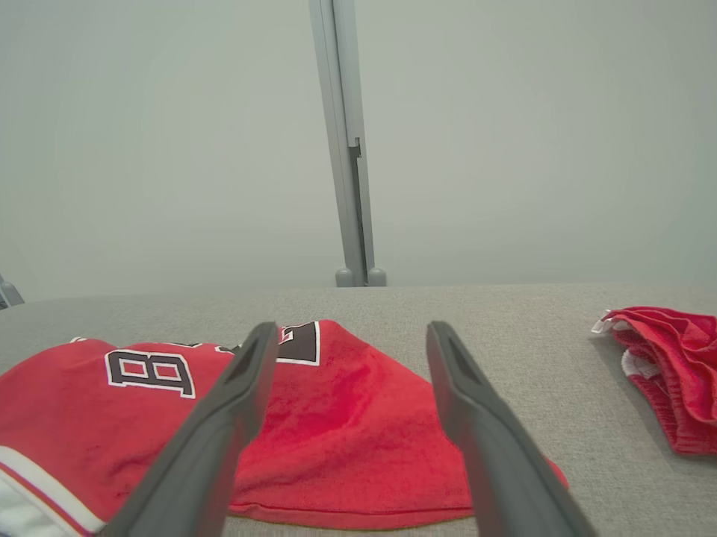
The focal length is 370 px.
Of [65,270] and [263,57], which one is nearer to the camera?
[263,57]

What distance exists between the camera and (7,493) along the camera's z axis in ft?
0.64

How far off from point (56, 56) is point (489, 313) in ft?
2.95

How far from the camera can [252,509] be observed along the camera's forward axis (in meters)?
0.20

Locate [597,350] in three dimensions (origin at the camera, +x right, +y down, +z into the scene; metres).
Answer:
(0.206, 0.071, 0.319)

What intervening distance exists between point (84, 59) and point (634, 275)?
1124mm

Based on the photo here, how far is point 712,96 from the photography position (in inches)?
22.80

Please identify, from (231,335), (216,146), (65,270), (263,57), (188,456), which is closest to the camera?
(188,456)

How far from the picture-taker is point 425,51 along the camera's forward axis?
61.5 cm

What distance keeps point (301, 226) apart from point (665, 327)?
2.112 ft

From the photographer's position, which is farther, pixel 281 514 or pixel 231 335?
pixel 231 335

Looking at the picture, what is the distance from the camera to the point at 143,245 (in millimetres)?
861

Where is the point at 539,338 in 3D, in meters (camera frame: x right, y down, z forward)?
(0.166, 0.065, 0.341)

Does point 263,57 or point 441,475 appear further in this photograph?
point 263,57

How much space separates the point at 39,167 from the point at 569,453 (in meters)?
1.09

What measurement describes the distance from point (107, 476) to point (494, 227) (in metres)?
0.69

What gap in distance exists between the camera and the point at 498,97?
62.8 centimetres

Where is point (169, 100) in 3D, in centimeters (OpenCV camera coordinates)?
(-36.0, -31.9, 70.6)

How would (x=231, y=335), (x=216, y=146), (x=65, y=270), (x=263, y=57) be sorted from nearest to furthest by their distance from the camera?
(x=231, y=335), (x=263, y=57), (x=216, y=146), (x=65, y=270)

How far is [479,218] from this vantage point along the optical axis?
0.72 m

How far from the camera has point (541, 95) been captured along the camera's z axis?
0.62 m

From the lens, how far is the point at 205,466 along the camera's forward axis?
2.37 inches

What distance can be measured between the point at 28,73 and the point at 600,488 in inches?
42.51
